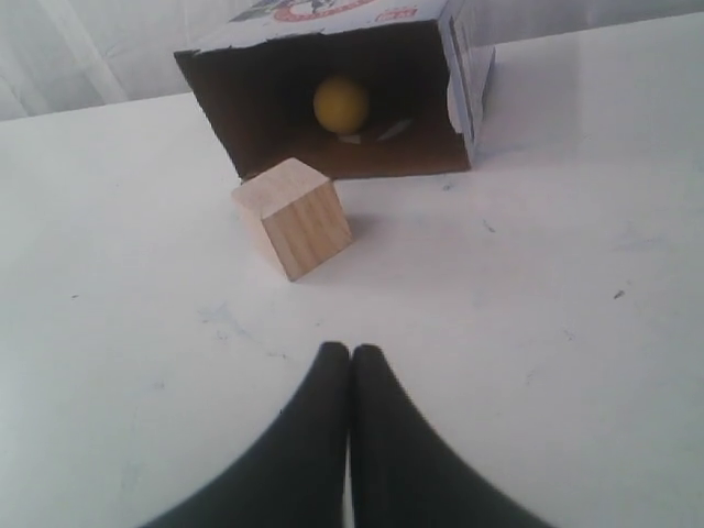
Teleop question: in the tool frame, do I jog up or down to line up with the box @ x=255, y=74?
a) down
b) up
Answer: b) up
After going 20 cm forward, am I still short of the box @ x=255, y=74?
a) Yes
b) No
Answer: a) Yes
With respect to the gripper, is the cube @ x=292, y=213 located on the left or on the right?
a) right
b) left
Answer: b) left
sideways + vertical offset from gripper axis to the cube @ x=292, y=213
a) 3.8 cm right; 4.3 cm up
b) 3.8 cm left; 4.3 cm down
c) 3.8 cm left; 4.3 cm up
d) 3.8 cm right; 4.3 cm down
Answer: b) 3.8 cm left; 4.3 cm down
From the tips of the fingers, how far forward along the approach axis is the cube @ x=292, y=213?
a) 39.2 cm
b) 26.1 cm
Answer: b) 26.1 cm
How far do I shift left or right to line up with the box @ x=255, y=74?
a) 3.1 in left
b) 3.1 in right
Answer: a) 3.1 in left
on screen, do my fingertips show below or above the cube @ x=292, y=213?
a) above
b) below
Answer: b) below
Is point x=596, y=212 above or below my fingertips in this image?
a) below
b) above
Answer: b) above
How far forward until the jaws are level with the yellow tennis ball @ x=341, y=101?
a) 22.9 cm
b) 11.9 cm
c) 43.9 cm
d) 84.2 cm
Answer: c) 43.9 cm
